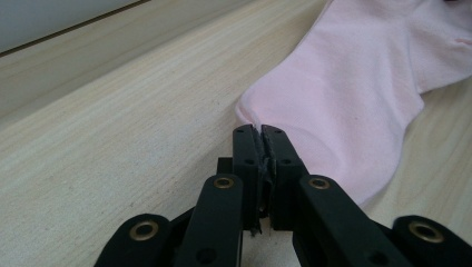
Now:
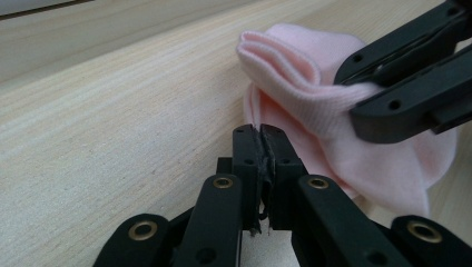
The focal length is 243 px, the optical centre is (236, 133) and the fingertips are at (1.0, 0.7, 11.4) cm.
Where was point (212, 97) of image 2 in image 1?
[201, 113]
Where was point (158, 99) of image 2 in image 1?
[137, 127]
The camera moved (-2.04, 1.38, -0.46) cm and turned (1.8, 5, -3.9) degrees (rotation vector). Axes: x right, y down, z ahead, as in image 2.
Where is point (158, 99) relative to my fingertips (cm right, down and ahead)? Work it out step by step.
Match in image 1: (137, 127)
Lens distortion: small
Without the rotation = (137, 127) rotated by (-1.8, -5, 3.9) degrees = (112, 127)
Shift in x = 112 − 158 = -46 px
Pixels from centre = 112 − 236 = -124 px
Depth = (focal length × move right − pixels from centre × move ahead) / shift = (243 × (-2.04) − (-124) × (-0.46)) / (-46) = (-495.72 − 57.04) / (-46) = -552.76 / (-46) = 12.0 cm
Right of the camera = (x − centre x) × depth / focal length = (158 − 236) × 12.0 / 243 = -3.9 cm
Down from the camera = (y − centre y) × depth / focal length = (99 − 133) × 12.0 / 243 = -1.7 cm
Offset = (right, down, depth) − fingertips = (-3.9, -1.7, 12.0) − (1.0, 0.7, 11.4) = (-4.9, -2.4, 0.6) cm
Between the fingers? no
